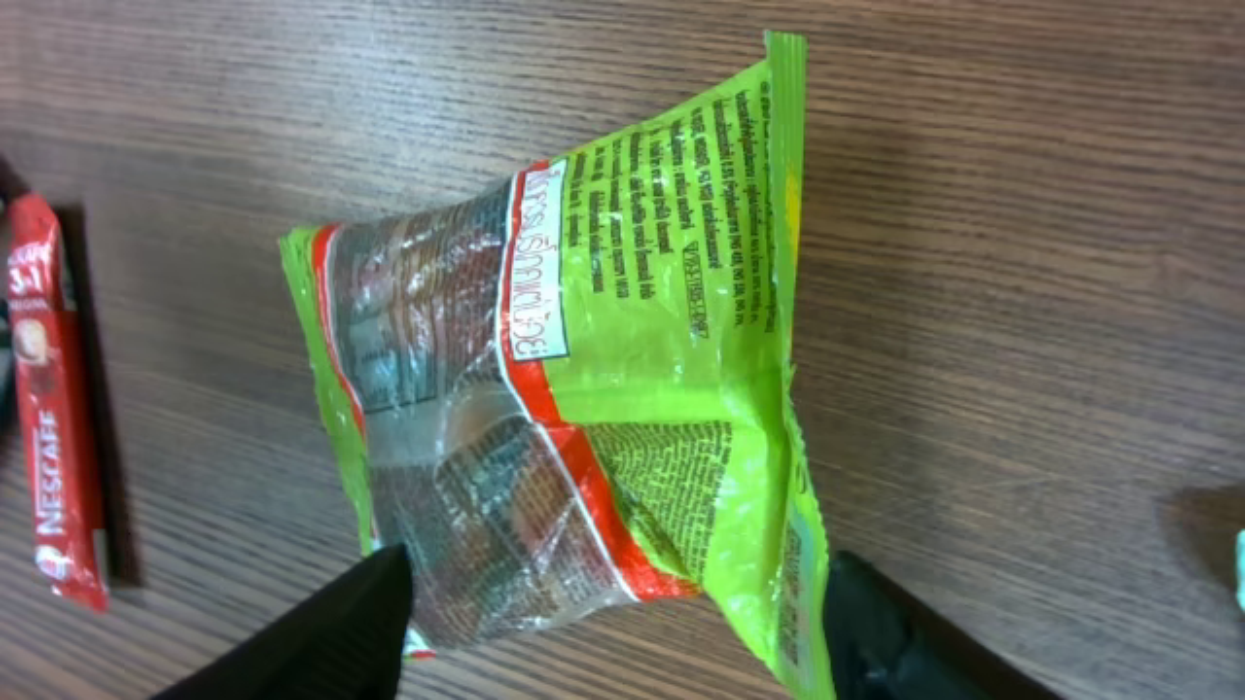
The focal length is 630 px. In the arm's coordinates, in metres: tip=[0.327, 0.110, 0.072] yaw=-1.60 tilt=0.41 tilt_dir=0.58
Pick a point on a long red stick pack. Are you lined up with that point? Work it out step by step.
Long red stick pack: pixel (53, 401)
Going straight down, the gripper lands at: (678, 469)
Error right in the picture ≈ -0.235 m
Error up in the picture ≈ 0.002 m
Picture right, in the arm's axes = (cos(yaw), sin(yaw)) = (cos(-1.60), sin(-1.60)) = (-0.029, -1.000)
Picture up, in the arm's axes = (-sin(yaw), cos(yaw)) = (1.000, -0.029)
Move = error right × picture right + error up × picture up = -0.235 × (-0.029, -1.000) + 0.002 × (1.000, -0.029) = (0.009, 0.235) m
Goal = tip + move = (0.327, 0.110) + (0.009, 0.235) = (0.336, 0.345) m
Length of the move = √(0.009² + 0.235²) = 0.235 m
Lined up (within 0.02 m)? 0.235 ≥ 0.02, so no
